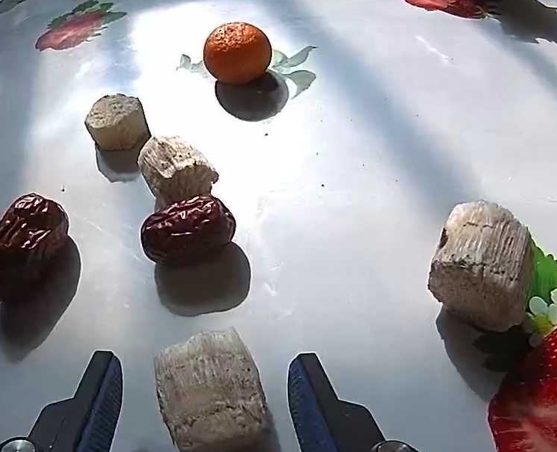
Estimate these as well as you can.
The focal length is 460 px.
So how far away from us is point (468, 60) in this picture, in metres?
About 0.213 m.
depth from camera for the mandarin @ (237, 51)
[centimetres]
Depth: 20.1 cm.
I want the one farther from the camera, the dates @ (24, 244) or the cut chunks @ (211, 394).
The farther one is the dates.
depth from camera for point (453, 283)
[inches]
Close to 4.7 in.
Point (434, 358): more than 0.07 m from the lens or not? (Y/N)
Y
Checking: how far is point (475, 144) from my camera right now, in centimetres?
17.6 cm.
